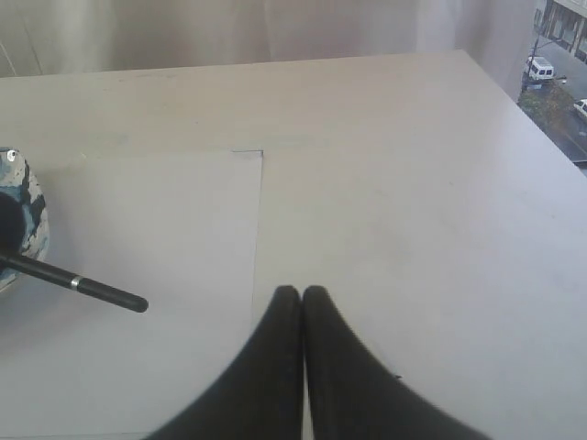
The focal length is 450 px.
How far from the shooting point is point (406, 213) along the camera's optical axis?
0.395 metres

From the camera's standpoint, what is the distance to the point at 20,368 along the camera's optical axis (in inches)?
11.44

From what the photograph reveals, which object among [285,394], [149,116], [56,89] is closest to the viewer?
[285,394]

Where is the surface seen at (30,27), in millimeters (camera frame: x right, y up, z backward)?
(-439, 291, -765)

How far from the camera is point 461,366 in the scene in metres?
0.276

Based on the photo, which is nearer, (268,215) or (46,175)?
(268,215)

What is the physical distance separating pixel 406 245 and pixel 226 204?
16.6 centimetres

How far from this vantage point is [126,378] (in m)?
0.281

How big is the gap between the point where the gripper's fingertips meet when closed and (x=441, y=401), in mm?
181

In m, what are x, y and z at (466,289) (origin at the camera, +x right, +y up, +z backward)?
(0.124, -0.063, -0.324)

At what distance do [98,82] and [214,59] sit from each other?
198 millimetres

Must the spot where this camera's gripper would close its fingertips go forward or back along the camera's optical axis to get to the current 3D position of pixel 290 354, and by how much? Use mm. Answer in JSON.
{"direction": "back", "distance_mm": 36}

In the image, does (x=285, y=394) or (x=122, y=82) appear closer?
(x=285, y=394)

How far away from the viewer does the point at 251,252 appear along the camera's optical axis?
1.198ft

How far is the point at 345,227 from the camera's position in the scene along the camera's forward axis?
1.260ft

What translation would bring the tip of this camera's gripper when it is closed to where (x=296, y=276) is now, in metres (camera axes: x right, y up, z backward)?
(0.001, -0.024, -0.222)

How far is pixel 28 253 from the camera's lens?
14.01 inches

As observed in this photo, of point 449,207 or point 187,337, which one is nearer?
point 187,337

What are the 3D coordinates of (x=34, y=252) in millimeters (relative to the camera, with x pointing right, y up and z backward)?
(-199, -40, -351)

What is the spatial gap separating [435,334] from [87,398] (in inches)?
8.59

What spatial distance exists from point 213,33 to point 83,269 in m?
0.519

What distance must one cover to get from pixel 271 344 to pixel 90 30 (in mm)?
806

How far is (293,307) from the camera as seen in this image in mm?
103

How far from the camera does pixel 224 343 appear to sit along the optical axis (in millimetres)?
298

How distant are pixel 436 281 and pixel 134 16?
2.139 feet

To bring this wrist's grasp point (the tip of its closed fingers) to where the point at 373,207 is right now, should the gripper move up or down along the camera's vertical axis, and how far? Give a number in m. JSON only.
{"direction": "up", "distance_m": 0.028}

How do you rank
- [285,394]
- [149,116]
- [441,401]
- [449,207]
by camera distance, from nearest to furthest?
1. [285,394]
2. [441,401]
3. [449,207]
4. [149,116]
